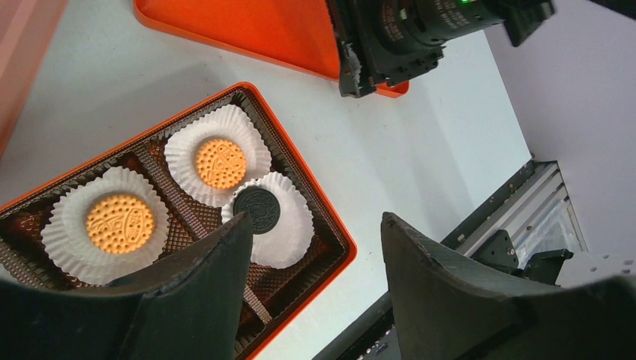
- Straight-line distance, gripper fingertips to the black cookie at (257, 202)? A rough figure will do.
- 7 in.
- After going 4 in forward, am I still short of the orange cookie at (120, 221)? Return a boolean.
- False
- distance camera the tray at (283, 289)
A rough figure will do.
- 13 in.
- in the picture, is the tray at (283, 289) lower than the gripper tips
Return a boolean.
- True.
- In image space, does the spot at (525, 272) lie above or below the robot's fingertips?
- Below.
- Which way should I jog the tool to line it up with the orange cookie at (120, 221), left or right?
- Left.
